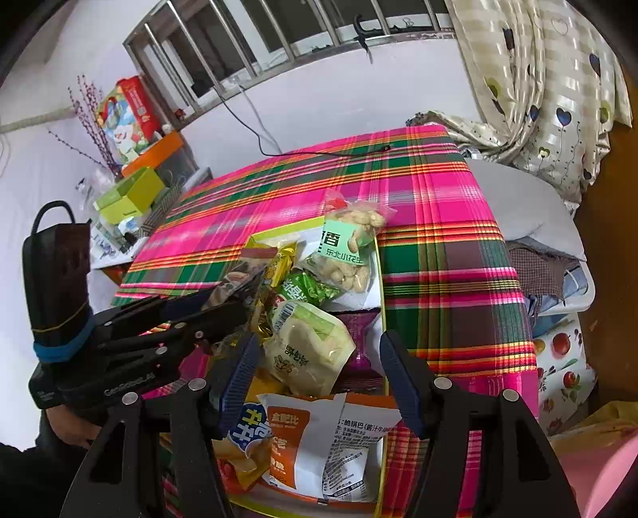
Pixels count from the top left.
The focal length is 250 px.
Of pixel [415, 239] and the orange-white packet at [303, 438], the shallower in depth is the orange-white packet at [303, 438].
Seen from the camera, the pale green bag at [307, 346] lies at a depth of 15.0 centimetres.
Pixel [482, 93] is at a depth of 38.4 centimetres.
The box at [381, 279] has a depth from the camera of 18.8 centimetres.
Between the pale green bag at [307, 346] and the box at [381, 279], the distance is 8.0 centimetres.
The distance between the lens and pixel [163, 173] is 72.8 centimetres.
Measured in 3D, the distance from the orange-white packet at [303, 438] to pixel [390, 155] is 42.0 centimetres.
